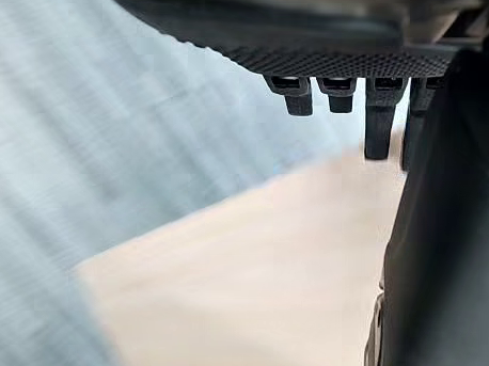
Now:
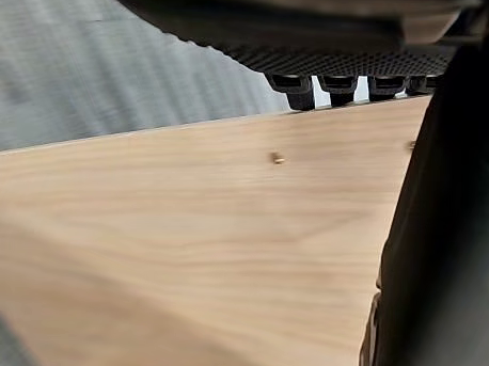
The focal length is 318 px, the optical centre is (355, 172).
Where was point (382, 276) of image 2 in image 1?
on the gripper
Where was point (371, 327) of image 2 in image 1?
on the gripper
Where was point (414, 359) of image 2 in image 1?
on the gripper
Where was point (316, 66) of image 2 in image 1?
on the gripper
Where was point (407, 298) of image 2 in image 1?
on the gripper
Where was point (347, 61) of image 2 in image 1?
on the gripper
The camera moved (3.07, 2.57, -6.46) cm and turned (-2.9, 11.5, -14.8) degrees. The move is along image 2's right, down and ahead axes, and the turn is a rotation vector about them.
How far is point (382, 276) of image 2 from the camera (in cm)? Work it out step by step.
In image 1: it moves with the camera, so can't triangulate
Depth ≈ 7.8 cm
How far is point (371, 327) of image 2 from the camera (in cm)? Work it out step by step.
In image 1: it moves with the camera, so can't triangulate
Depth ≈ 8.4 cm
